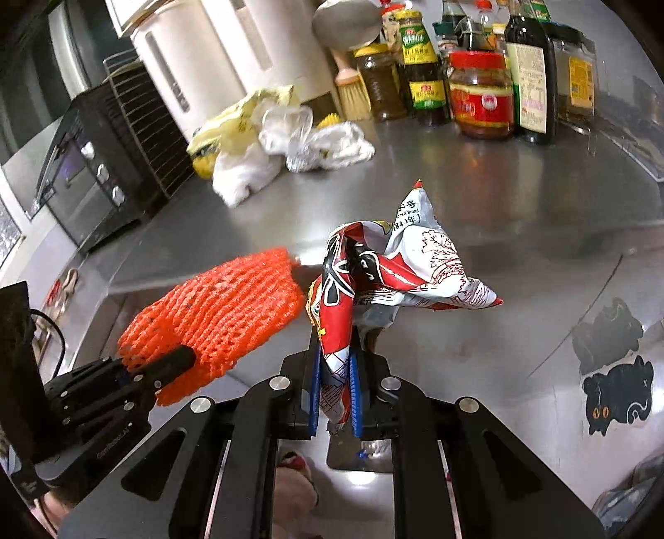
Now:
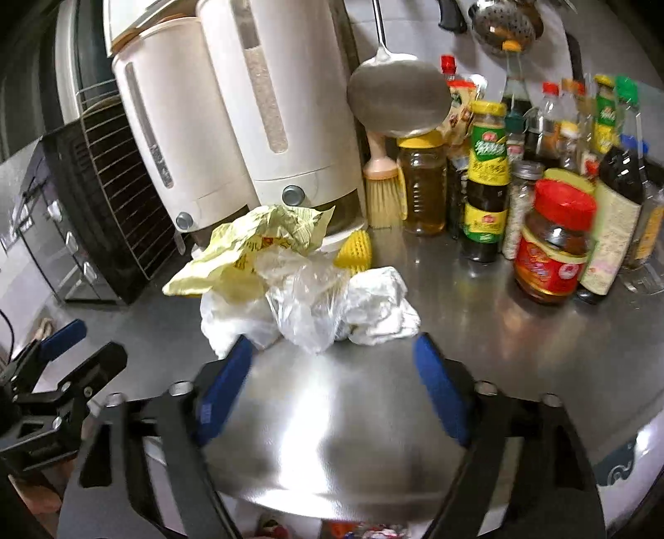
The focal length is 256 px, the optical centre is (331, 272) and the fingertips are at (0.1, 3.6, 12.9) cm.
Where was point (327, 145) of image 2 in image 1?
[303, 62]
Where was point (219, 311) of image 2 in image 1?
[227, 160]
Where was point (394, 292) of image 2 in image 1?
[350, 130]
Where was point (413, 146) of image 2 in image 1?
[364, 54]
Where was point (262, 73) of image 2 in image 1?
[249, 23]
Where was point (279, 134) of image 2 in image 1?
[266, 58]
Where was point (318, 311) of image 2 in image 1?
[294, 138]
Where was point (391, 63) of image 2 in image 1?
[337, 3]
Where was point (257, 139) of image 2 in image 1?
[250, 65]
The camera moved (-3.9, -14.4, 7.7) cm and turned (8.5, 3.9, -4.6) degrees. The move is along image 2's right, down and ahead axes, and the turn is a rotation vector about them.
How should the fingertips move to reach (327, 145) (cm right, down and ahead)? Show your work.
Match in image 1: (303, 62)
Lens distortion: too large to triangulate
Estimated depth ≈ 26.6 cm
Right of the camera ≈ -0.4 cm
Down from the camera ≈ -14.5 cm
From the fingertips = (right, down, depth) − fingertips = (-0.4, -14.5, 26.6) − (0.1, 3.6, 12.9) = (-0.5, -18.1, 13.7) cm
Between the fingers? no
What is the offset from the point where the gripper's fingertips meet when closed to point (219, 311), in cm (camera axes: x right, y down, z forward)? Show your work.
Match in image 1: (227, 160)
Lens distortion: too large to triangulate
Estimated depth ≈ 22.8 cm
Right of the camera ≈ -10.7 cm
Down from the camera ≈ 3.8 cm
From the fingertips = (right, down, depth) − fingertips = (-10.7, 3.8, 22.8) − (0.1, 3.6, 12.9) = (-10.8, 0.2, 9.9) cm
Between the fingers? no
